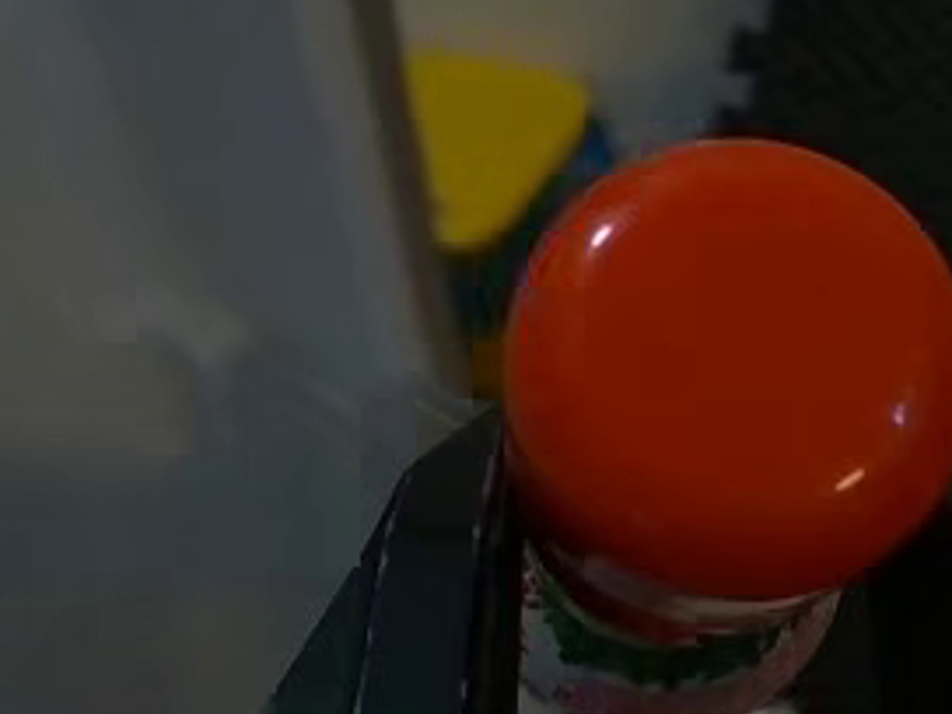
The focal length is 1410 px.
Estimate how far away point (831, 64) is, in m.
0.922
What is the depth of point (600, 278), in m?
0.086
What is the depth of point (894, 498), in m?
0.080
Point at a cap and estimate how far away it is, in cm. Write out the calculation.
Location: (743, 365)
Endpoints: (738, 141), (738, 600)
Apparent size = 600 - 141 = 459 px
Physical size ≈ 2.9 cm
Distance from the camera = focal length × physical size / apparent size = 1410 × 2.9 / 459 = 8.9 cm
